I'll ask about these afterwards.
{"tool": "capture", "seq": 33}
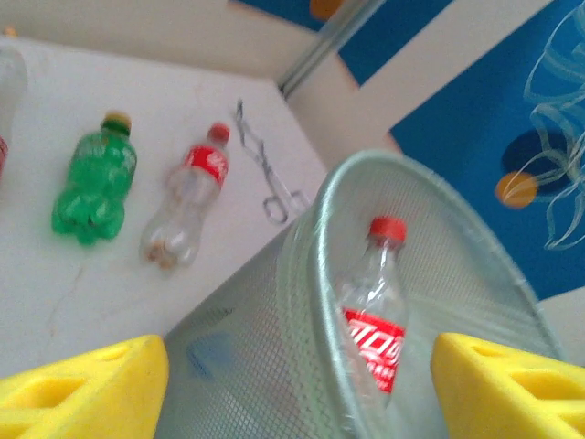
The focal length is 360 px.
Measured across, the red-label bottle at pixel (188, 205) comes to 5.9 centimeters.
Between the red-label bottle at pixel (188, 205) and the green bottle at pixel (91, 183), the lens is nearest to the green bottle.
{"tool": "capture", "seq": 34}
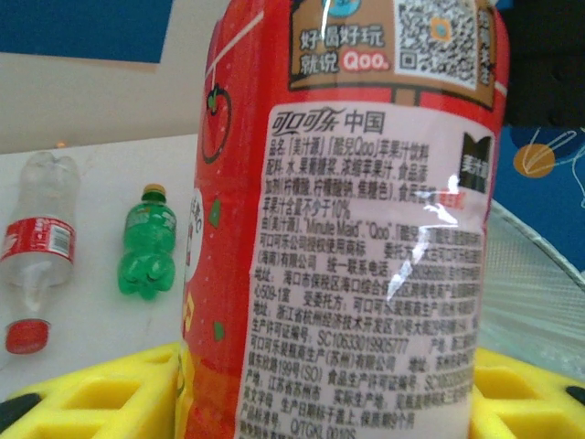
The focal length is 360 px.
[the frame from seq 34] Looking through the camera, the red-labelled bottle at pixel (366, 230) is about 4.9 centimeters away.
